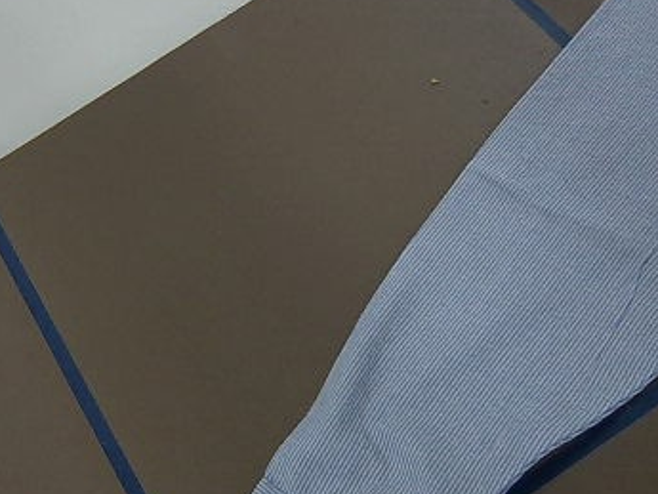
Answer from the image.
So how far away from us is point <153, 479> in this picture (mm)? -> 533 millimeters
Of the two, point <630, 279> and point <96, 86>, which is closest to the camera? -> Point <630, 279>
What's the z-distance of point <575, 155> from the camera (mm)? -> 583 millimeters
